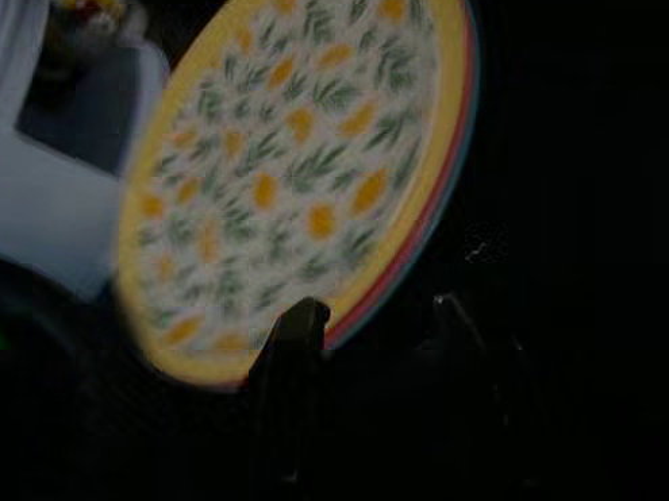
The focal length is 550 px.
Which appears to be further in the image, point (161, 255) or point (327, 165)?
point (161, 255)

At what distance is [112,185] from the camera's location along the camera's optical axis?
0.315m

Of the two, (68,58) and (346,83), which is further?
(68,58)

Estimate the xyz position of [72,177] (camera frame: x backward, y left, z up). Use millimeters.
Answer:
(-299, 143, 40)

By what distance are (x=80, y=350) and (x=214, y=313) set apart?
0.187 ft

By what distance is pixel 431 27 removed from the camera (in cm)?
20.5

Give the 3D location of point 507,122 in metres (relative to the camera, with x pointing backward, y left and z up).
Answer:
(-0.194, -0.062, 0.046)

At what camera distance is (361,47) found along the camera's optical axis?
238mm

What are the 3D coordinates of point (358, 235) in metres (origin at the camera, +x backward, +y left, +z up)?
(-0.199, -0.009, 0.005)

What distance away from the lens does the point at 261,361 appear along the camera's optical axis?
9.1cm

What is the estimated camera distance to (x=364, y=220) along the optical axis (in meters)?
0.200

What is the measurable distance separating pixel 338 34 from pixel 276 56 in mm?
42

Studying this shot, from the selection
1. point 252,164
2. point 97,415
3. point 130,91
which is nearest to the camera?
point 97,415

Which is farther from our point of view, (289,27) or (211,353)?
(289,27)

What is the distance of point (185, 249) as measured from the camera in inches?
10.72

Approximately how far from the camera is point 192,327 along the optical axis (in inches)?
9.53

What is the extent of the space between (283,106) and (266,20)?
5.5cm

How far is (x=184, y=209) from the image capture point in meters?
0.285

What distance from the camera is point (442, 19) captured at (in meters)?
0.201

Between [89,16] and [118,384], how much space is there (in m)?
0.326

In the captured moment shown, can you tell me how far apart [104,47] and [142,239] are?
239 millimetres

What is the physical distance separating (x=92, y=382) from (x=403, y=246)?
5.54 inches

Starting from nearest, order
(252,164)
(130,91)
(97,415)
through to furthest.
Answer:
(97,415)
(252,164)
(130,91)
